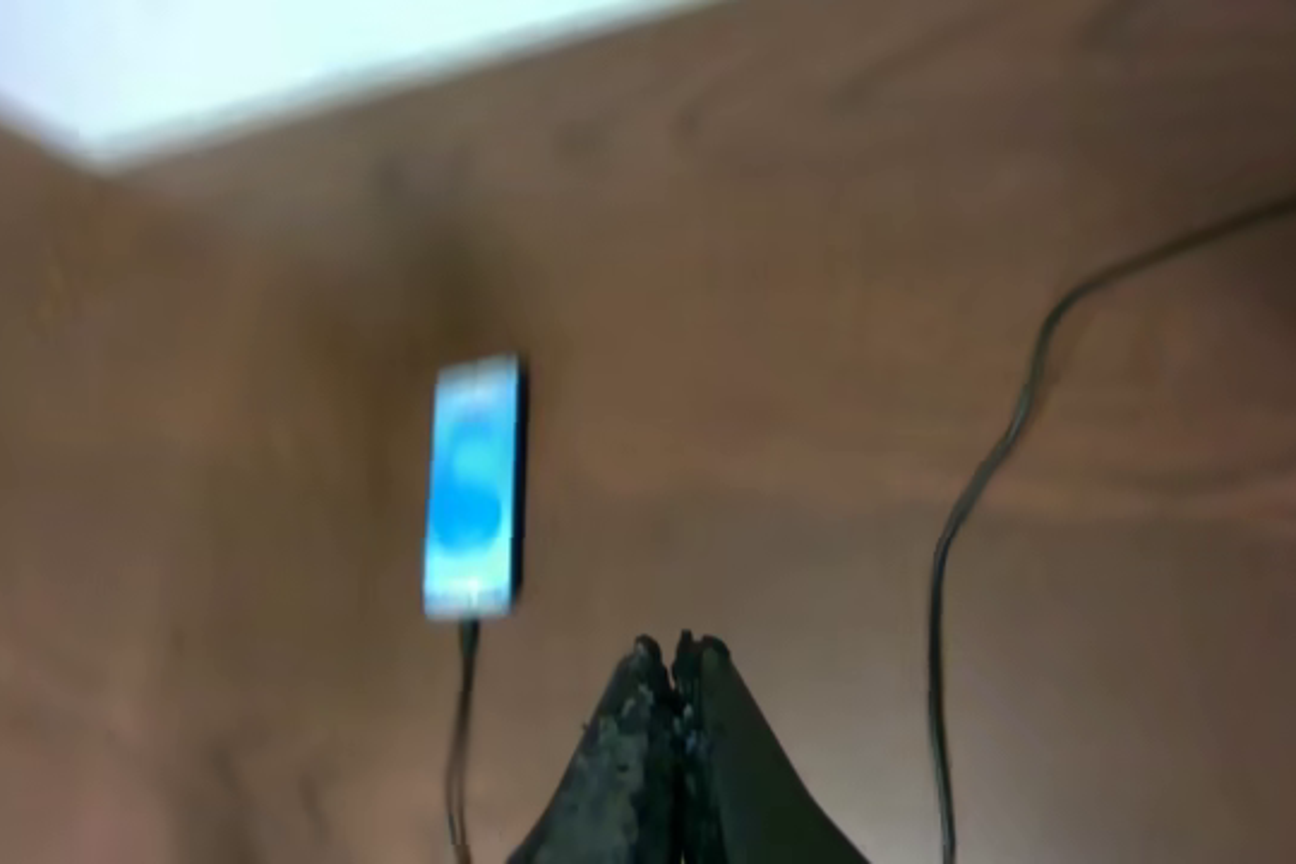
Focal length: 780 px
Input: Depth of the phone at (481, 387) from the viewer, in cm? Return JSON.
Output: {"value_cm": 52}
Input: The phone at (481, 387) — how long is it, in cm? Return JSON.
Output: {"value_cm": 17}
